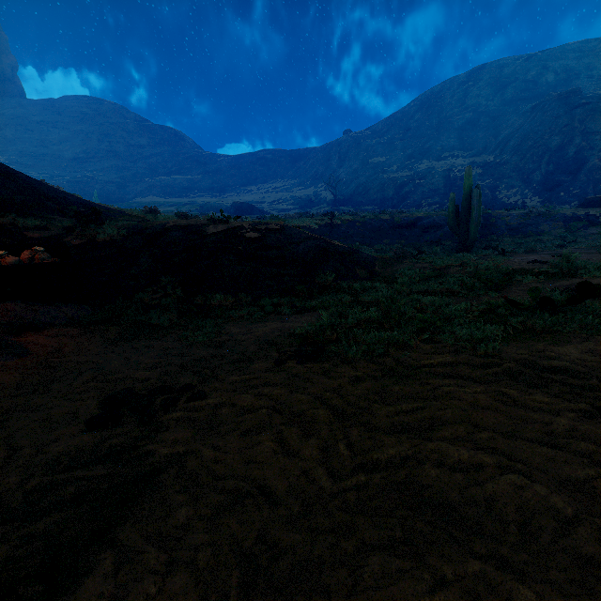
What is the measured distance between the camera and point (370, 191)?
55375mm

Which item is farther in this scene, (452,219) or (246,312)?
(452,219)

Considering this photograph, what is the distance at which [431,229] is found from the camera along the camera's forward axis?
22031mm

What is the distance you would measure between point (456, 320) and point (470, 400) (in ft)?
6.94

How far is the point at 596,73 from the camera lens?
5375 centimetres

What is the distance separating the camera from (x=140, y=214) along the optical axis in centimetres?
1240

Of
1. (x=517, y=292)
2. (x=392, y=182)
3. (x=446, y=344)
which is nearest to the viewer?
(x=446, y=344)

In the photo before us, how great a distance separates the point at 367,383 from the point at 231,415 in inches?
42.0

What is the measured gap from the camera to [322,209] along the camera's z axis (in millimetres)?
49781

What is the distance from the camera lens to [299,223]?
20.0 m

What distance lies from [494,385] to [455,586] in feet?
5.13

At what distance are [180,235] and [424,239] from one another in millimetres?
17925

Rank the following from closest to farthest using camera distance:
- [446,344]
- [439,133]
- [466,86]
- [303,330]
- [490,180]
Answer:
[446,344] → [303,330] → [490,180] → [439,133] → [466,86]

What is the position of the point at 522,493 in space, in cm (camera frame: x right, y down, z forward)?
(91, 79, 123)

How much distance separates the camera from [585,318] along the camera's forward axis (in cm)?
331

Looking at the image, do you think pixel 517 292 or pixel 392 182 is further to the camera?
pixel 392 182

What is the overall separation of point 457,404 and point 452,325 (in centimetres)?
204

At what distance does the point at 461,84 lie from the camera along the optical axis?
7450 cm

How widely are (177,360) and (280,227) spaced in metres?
6.55

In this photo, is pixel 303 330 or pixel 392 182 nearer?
pixel 303 330

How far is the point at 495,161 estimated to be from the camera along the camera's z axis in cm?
4541

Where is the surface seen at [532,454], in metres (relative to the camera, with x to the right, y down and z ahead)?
(1.12, 0.74, 1.45)

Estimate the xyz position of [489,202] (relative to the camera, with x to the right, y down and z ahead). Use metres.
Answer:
(23.51, -12.20, 37.34)
